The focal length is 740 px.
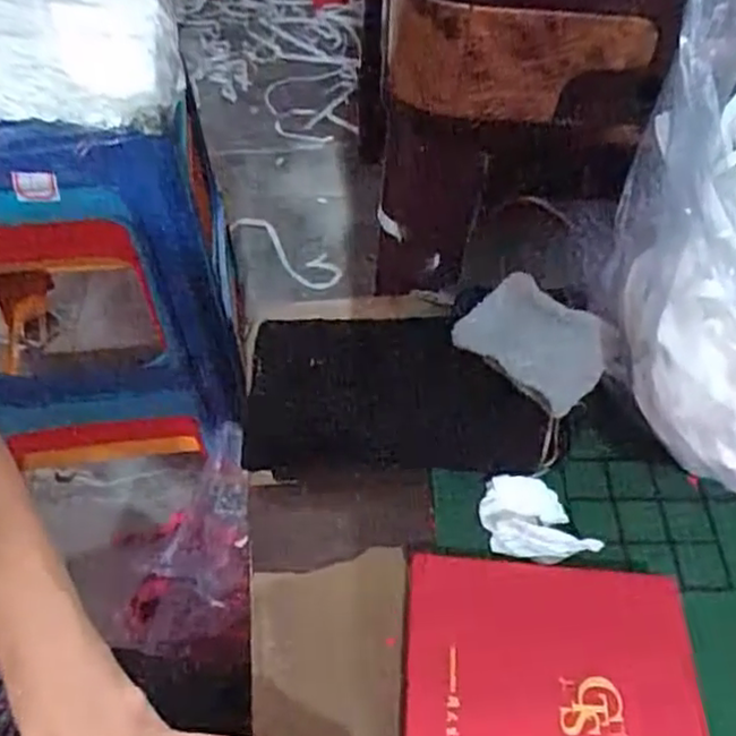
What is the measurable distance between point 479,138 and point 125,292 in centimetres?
72.1

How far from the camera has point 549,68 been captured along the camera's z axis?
0.415m

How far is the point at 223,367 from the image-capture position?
80.2 cm

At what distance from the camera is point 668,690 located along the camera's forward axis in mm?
362

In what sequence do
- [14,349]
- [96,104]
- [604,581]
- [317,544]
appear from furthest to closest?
[14,349], [96,104], [317,544], [604,581]

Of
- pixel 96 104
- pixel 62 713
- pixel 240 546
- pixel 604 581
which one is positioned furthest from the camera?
pixel 240 546

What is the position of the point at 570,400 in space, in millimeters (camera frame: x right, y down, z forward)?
(112, 18, 408)

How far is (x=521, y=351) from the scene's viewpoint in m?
0.409

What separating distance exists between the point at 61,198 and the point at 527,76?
413mm

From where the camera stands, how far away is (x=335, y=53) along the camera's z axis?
1.537 meters

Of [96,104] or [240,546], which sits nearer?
[96,104]

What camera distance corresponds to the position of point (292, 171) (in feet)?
4.585

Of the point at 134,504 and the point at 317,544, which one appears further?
the point at 134,504

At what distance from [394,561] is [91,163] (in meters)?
0.428

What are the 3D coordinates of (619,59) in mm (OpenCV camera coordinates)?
(137, -167, 401)

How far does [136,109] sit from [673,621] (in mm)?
549

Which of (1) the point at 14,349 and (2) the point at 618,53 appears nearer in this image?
(2) the point at 618,53

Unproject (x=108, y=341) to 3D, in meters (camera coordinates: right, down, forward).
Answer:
(-0.398, -0.041, 1.133)

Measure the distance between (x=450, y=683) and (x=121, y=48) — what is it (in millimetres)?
609

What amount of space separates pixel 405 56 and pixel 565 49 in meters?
0.088

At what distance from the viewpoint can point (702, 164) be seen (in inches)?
13.85

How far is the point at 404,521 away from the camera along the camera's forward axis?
1.439 ft

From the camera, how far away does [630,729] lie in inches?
13.82
